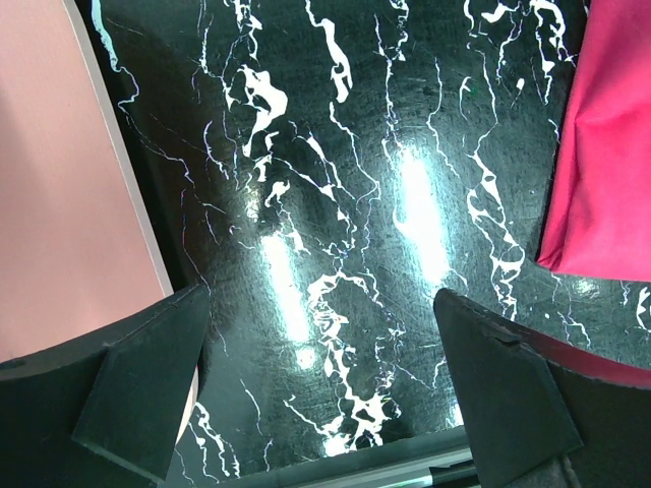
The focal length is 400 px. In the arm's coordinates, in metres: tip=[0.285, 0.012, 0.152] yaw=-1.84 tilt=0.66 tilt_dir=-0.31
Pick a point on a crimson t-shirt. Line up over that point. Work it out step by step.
Crimson t-shirt: at (600, 153)
Spot straight below the gripper: (317, 234)
Gap right in the image ~ 0.197 m
Gap up in the image ~ 0.062 m
Image right, in the arm's axes = (cos(yaw), sin(yaw)) = (cos(-1.84), sin(-1.84)) = (-0.266, -0.964)
Image up, in the arm's axes = (-sin(yaw), cos(yaw)) = (0.964, -0.266)
Move = gap right * image right + gap up * image up = 0.197 * (-0.266, -0.964) + 0.062 * (0.964, -0.266) = (0.007, -0.206) m
Goal = tip + move = (0.285, 0.012) + (0.007, -0.206) = (0.292, -0.194) m
Length of the move = sqrt(0.007**2 + (-0.206)**2) = 0.206 m
Lined up before moving (within 0.02 m)? 0.206 >= 0.02, so no
